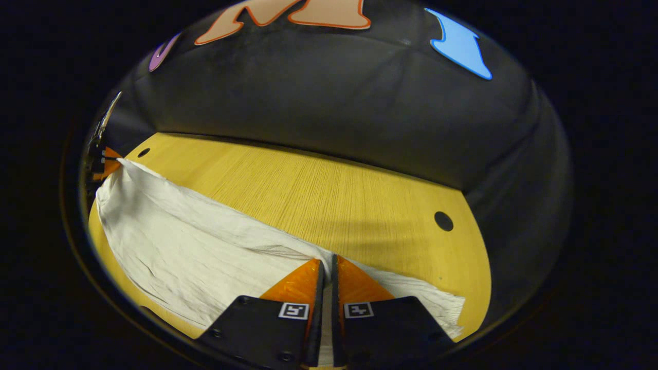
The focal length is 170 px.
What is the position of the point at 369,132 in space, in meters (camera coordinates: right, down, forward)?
(0.068, -0.109, 0.260)

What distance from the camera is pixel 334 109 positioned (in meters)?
0.230

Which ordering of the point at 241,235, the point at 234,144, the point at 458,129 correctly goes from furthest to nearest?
the point at 234,144, the point at 458,129, the point at 241,235

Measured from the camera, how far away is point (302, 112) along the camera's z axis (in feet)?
0.776

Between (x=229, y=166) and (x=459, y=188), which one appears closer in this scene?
(x=229, y=166)

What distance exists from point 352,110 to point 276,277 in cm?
27.4

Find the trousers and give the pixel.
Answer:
[169,246]

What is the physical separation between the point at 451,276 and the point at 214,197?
396 mm

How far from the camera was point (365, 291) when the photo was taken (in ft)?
0.280

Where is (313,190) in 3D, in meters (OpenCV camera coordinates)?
(-0.026, 0.003, 0.260)

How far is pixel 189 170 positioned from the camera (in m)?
0.227

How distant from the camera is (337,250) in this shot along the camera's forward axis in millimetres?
190

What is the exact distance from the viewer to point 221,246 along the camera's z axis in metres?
0.155

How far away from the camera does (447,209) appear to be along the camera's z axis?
296 millimetres

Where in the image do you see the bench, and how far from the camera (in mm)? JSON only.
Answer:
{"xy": [318, 190], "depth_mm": 264}

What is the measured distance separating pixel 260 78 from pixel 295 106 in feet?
0.271

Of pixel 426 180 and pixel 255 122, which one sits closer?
pixel 255 122

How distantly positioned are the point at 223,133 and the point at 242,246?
27.3 cm

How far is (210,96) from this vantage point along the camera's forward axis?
20.4cm
